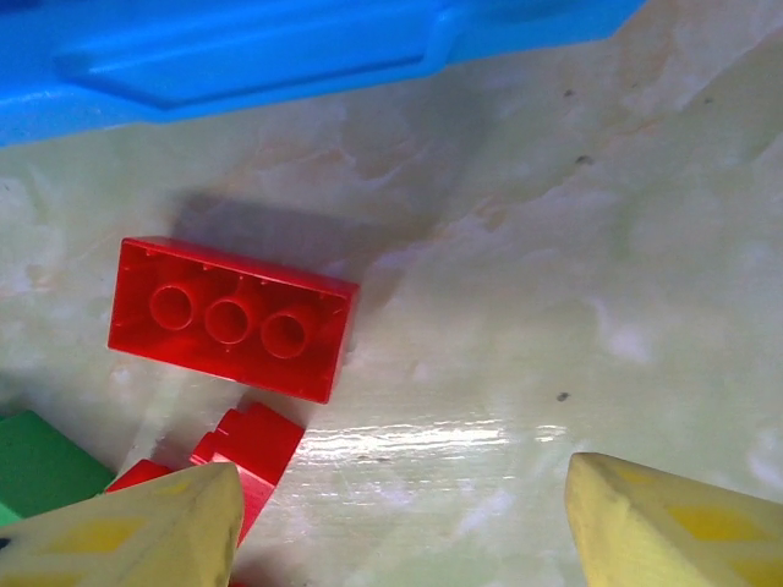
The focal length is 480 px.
Measured at the fingertips, my distance to the red lego at (234, 318) is 68 millimeters.
From where the picture was taken, the tray at (246, 62) is about 97 millimeters away.
The tray at (246, 62) lies to the gripper's left.
